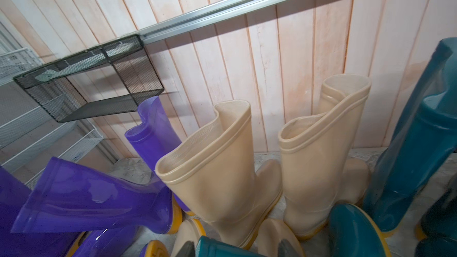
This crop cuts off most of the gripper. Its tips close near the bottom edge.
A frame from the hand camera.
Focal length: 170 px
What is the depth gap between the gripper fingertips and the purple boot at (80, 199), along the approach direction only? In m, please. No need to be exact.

0.19 m

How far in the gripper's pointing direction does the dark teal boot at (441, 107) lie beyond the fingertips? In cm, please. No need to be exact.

11 cm

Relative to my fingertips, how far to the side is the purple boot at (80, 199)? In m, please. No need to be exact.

0.30 m left

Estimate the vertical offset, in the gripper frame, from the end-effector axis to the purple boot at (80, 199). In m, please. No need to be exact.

0.13 m down

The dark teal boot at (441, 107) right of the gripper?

yes

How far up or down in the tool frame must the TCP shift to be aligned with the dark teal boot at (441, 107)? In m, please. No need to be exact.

0.05 m up

